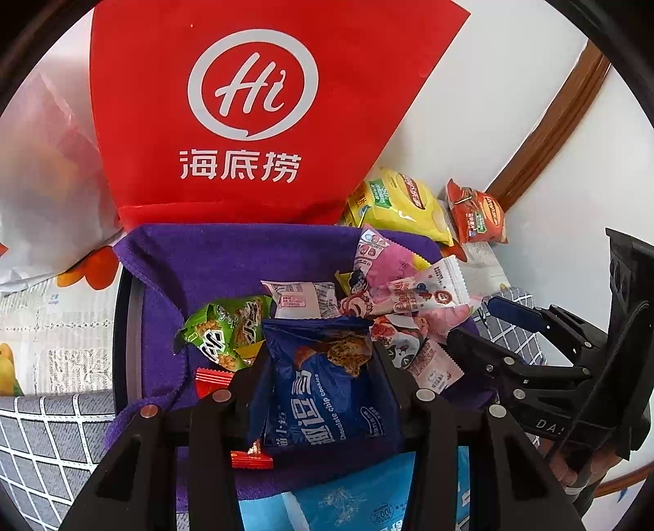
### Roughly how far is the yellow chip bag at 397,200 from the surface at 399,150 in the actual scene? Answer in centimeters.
Close to 12.3 centimeters.

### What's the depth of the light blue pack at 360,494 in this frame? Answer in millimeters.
I'd say 109 millimeters.

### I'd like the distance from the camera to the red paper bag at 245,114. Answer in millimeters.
Around 134 millimeters.

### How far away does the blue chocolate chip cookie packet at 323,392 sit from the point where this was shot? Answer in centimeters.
9.3 centimeters, roughly.

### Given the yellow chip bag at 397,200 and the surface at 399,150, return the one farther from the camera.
I'd go with the surface at 399,150.

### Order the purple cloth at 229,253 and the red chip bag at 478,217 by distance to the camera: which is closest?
The purple cloth is in front.

